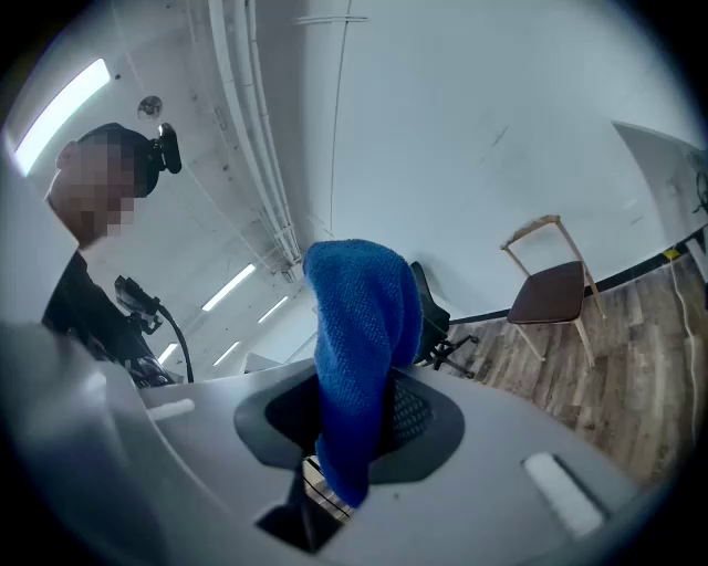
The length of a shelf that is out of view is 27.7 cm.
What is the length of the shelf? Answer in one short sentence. The shelf is 27.7 cm long.
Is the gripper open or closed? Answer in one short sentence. The gripper looks closed on the blue cloth.
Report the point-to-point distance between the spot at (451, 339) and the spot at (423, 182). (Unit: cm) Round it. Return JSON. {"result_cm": 167}
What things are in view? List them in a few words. Blue cloth, chairs, person, ceiling lights, pipes
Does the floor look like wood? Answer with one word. Yes
